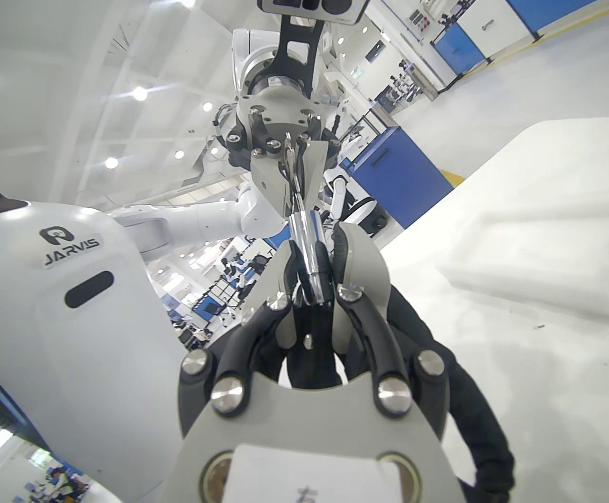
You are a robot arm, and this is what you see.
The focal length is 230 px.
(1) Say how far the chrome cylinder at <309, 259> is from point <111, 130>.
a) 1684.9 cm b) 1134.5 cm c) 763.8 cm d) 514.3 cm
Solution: d) 514.3 cm
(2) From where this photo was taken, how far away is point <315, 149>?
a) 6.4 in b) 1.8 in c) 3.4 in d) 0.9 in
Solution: a) 6.4 in
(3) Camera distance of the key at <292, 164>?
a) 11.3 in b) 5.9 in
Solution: b) 5.9 in
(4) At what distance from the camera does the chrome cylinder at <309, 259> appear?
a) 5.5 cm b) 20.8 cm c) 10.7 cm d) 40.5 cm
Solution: c) 10.7 cm
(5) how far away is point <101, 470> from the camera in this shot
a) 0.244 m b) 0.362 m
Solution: a) 0.244 m
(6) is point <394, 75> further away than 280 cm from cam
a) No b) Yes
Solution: b) Yes
